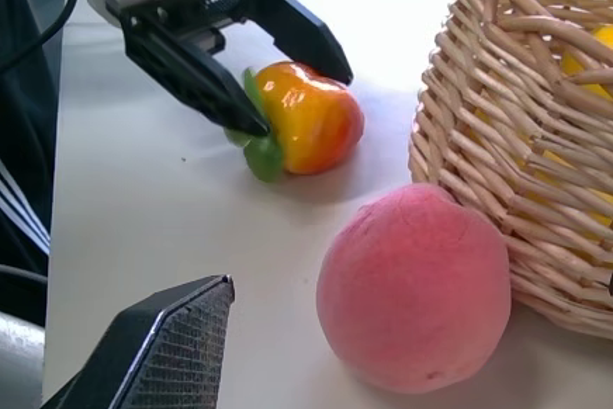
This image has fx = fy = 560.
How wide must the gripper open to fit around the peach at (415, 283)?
Side to side, the width of the peach at (415, 283) is about 6.6 cm.
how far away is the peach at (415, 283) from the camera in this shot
The distance between the lens and the peach at (415, 283) is 17.6 cm.
